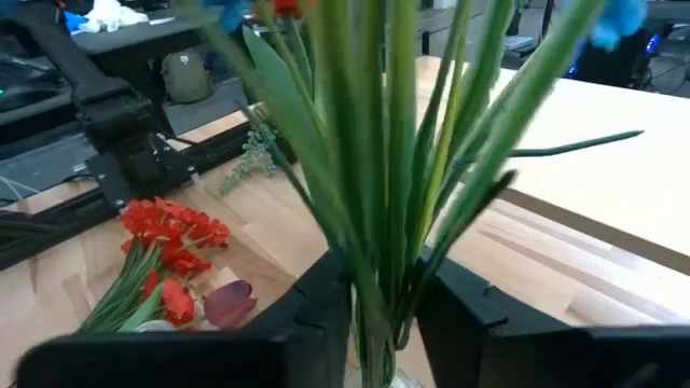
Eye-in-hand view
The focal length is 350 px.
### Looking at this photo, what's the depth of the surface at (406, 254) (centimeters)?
The camera is 8.6 cm from the surface at (406, 254).

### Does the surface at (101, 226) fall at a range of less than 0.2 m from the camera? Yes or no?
No.

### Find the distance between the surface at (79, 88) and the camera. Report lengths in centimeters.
About 45.0 cm from the camera.

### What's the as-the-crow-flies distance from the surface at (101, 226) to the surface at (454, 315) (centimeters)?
Best guess: 56.2 cm.

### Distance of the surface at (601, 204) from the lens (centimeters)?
Its depth is about 20.2 cm.

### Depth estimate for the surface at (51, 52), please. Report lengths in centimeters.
Depth: 48.3 cm.

